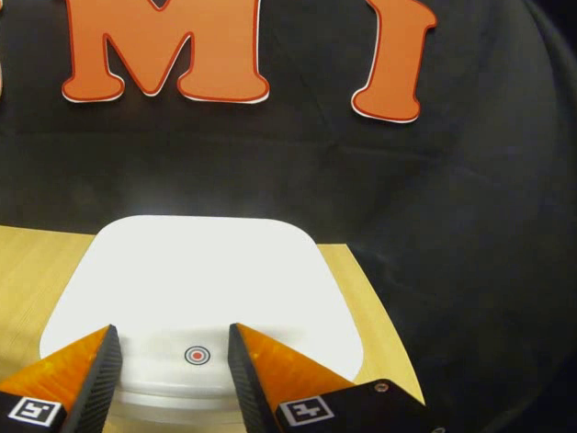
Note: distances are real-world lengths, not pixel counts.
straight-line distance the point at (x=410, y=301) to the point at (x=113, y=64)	91 cm
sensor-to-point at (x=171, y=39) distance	33 cm
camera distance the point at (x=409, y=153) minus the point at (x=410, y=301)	-20 cm
